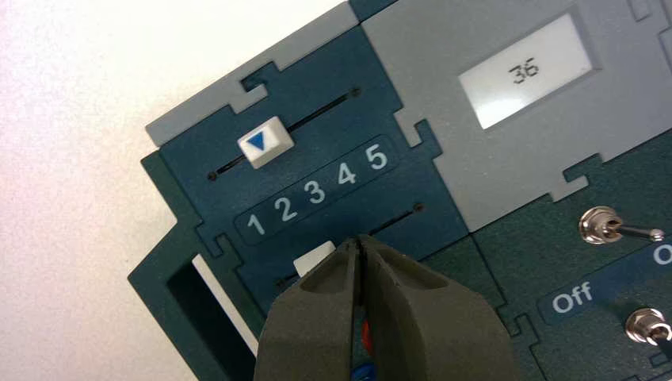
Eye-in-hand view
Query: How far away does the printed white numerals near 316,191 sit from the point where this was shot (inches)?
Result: About 5.8 inches.
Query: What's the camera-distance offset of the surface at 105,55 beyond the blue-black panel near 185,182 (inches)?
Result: About 3.0 inches.
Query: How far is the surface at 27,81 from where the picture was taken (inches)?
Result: About 9.1 inches.
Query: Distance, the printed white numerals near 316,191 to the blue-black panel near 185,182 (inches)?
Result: About 2.2 inches.
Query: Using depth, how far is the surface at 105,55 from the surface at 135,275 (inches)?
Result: About 6.2 inches.
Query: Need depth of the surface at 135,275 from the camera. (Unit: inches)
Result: About 6.2 inches.
